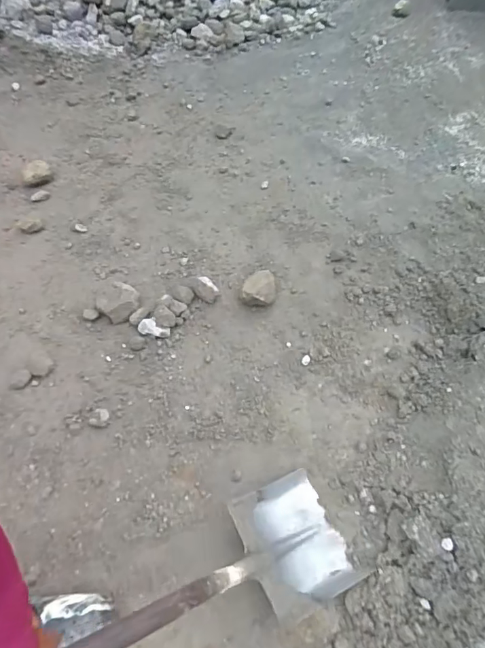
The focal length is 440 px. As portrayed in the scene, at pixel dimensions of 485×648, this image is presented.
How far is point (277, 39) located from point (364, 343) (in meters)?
1.892

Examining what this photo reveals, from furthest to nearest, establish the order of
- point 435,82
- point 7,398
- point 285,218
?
point 435,82 > point 285,218 > point 7,398

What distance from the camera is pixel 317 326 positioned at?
48.30 inches

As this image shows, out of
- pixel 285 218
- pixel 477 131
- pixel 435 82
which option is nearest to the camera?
pixel 285 218

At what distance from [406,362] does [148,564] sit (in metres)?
0.789

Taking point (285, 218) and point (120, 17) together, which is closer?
point (285, 218)

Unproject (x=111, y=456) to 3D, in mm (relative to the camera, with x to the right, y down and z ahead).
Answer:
(-312, 316, 1049)

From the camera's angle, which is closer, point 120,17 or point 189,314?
point 189,314

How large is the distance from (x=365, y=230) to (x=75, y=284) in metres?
0.936

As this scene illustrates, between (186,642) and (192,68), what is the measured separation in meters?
2.264

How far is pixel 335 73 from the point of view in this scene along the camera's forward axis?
2074 mm

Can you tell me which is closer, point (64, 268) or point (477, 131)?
point (64, 268)

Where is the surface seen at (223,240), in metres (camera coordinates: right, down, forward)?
(-0.061, -0.270, 1.417)

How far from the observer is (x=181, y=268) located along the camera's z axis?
4.355 feet

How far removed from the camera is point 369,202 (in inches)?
59.29

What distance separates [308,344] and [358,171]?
30.52 inches

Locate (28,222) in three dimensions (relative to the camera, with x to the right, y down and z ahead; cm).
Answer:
(-72.1, -34.4, 146.5)

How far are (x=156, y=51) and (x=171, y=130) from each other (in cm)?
70.9

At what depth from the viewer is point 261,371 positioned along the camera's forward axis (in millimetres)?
1153

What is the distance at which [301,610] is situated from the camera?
0.814m

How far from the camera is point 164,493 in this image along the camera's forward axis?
98.4 cm

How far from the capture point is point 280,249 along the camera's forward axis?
1388 millimetres

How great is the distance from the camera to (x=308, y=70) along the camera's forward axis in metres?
2.108
